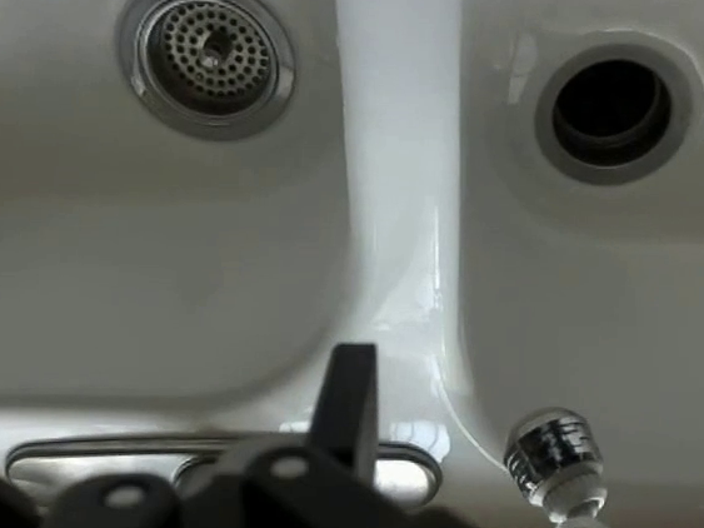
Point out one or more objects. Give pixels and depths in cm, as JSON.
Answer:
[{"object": "sink", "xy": [397, 76], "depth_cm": 39.5}, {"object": "tap", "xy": [562, 469], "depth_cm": 32.4}]

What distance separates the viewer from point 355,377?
0.142 metres

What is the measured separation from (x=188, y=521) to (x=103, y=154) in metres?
0.587

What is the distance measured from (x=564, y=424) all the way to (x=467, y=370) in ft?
0.530

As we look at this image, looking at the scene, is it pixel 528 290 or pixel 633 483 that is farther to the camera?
pixel 528 290

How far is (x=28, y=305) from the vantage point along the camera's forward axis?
1.959 feet

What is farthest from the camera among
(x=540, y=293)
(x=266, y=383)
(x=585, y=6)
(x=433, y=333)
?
(x=540, y=293)

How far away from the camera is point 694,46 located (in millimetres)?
629

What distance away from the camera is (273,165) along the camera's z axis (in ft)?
2.181

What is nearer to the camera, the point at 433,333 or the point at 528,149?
the point at 433,333

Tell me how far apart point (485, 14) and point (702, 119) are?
18.1cm

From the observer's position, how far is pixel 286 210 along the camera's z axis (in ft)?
2.137

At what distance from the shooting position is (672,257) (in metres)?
0.698

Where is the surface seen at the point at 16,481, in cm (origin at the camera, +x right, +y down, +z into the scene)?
(-19.4, 12.8, 55.9)

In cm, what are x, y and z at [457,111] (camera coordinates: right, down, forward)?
(4.7, -6.7, 40.3)

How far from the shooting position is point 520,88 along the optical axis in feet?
2.189

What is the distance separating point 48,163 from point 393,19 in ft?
1.231

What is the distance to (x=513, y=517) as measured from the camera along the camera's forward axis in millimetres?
551
